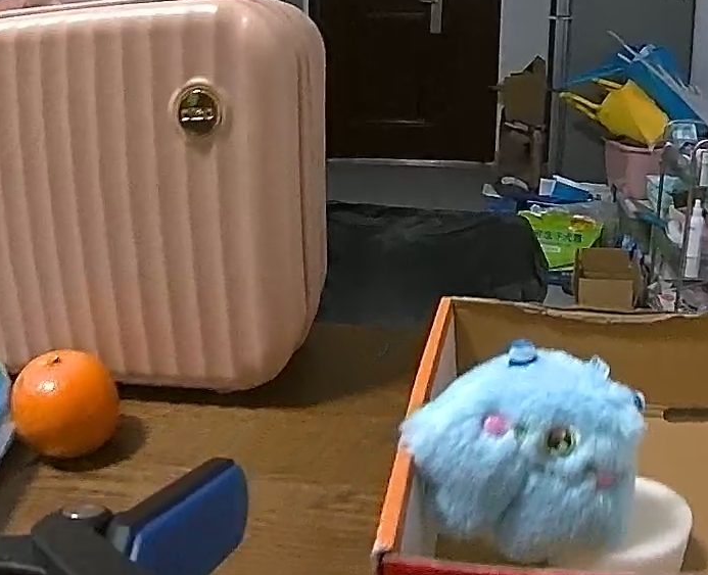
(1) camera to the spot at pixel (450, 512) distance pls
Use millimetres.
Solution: about 285mm
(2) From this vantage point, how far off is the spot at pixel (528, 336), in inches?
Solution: about 16.9in
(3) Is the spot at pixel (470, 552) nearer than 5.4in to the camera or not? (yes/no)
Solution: no
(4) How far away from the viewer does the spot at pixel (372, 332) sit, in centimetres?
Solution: about 56.3cm
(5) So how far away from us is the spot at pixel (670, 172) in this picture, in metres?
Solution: about 2.058m
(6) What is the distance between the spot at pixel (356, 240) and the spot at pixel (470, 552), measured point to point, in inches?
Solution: about 39.0in
